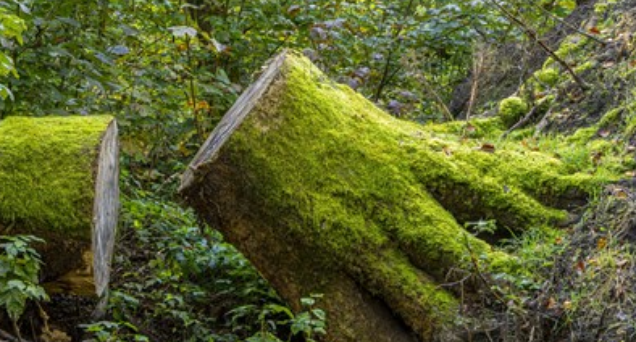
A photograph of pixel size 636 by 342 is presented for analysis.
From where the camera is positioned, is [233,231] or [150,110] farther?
[150,110]

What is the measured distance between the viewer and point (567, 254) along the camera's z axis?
3.86 metres

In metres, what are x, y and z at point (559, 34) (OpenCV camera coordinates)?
(1.83, -1.04, 6.27)

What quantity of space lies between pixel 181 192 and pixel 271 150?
49 cm

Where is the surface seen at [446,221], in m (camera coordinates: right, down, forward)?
(0.64, 0.25, 4.07)

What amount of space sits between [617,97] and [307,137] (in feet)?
6.82

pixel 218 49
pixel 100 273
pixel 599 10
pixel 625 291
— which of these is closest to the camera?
pixel 625 291

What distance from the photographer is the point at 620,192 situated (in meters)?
4.04

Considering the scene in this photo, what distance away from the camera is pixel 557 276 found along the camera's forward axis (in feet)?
12.3

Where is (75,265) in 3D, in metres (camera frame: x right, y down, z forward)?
(-1.18, 0.46, 3.89)

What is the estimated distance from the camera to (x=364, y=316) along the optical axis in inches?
154

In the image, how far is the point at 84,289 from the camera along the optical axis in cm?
402

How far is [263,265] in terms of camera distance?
3976 millimetres

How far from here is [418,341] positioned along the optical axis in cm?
386

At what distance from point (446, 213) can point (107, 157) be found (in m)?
1.79

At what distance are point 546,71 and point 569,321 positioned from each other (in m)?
2.54

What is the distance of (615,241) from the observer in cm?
377

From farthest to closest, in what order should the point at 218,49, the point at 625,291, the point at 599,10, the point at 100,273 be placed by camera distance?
the point at 599,10
the point at 218,49
the point at 100,273
the point at 625,291

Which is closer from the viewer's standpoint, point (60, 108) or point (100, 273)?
point (100, 273)

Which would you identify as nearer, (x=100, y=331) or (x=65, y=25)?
(x=100, y=331)

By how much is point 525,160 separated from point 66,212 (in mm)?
2414

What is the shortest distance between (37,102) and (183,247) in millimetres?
1275

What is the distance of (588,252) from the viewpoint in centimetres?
380
